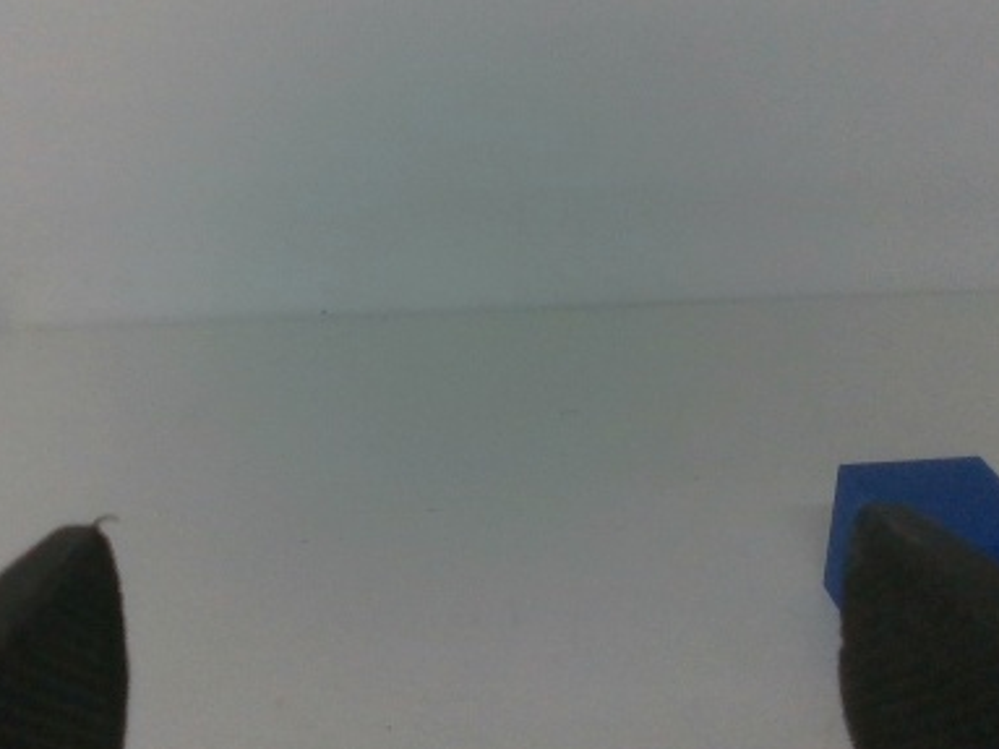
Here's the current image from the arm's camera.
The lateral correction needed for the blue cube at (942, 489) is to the right.
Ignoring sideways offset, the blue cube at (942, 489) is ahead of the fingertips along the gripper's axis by 9 inches.
